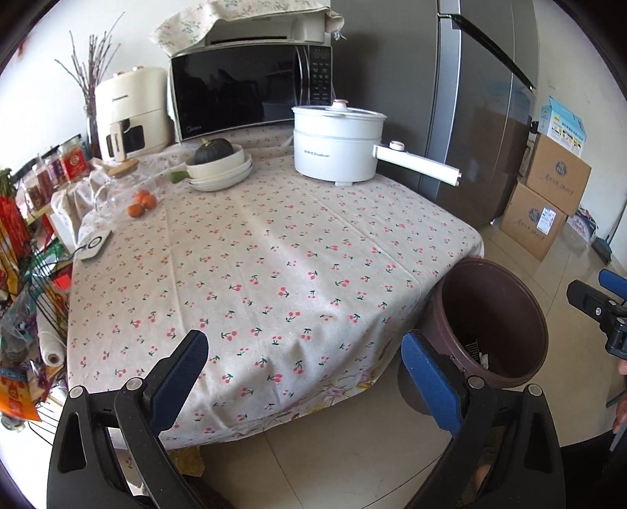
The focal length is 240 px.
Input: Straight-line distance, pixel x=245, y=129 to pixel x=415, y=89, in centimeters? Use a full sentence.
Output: The Euclidean distance from pixel x=245, y=129 to pixel x=415, y=89 measures 50.6 cm.
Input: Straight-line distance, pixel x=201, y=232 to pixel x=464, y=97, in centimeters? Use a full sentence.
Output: The Euclidean distance from pixel x=201, y=232 to pixel x=464, y=97 measures 71.4 cm.
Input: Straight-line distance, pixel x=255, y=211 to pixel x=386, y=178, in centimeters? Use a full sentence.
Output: The Euclidean distance from pixel x=255, y=211 to pixel x=386, y=178 measures 37.6 cm.
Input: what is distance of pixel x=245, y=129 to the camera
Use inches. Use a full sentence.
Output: Along the camera's viewing axis, pixel x=245, y=129 is 23.4 in out.
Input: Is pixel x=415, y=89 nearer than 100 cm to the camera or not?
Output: Yes
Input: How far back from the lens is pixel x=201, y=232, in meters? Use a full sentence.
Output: The range from the camera to pixel x=201, y=232 is 0.405 m.
